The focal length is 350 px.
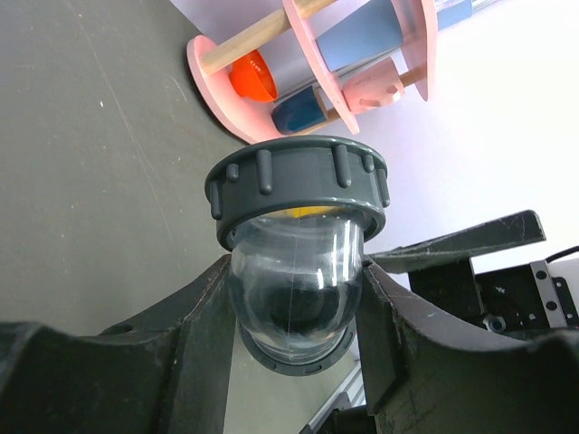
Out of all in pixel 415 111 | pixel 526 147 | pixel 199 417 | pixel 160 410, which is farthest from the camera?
pixel 415 111

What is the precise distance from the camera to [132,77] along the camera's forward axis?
0.417 metres

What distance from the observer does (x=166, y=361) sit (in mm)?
70

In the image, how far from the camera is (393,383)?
0.297 ft

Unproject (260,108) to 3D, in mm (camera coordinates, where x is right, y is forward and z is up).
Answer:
(-72, 748, 232)

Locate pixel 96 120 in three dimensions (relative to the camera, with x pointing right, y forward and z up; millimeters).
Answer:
(-191, 338, 94)

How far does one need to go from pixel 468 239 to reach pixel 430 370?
0.638 ft

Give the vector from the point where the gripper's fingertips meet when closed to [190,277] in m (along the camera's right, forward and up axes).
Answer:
(-0.113, 0.234, -0.045)

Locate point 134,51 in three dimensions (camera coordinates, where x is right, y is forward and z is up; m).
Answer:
(-0.201, 0.441, 0.210)

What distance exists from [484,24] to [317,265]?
958mm

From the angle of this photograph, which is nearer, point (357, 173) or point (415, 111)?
point (357, 173)

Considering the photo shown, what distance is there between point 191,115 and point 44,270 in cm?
33.2

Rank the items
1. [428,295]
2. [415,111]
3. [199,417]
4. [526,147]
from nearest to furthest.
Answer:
[199,417] < [428,295] < [526,147] < [415,111]

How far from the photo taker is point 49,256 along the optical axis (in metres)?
0.247

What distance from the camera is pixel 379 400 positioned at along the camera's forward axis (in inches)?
4.11

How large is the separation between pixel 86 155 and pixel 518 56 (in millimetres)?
891

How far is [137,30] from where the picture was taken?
46.6 cm

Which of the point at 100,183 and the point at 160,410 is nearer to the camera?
the point at 160,410

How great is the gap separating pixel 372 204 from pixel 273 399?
0.409 meters

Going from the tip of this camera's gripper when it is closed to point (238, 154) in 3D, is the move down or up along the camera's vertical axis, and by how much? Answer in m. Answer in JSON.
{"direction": "up", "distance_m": 0.038}

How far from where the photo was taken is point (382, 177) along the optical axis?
0.121 meters

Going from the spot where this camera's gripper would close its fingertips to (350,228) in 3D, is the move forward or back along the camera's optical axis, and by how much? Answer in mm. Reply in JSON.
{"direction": "back", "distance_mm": 30}

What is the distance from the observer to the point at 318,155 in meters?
0.107

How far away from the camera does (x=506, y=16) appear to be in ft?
2.644

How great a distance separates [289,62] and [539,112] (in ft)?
1.899

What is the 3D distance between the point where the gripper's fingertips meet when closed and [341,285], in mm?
37

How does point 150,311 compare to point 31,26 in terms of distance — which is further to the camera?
point 31,26
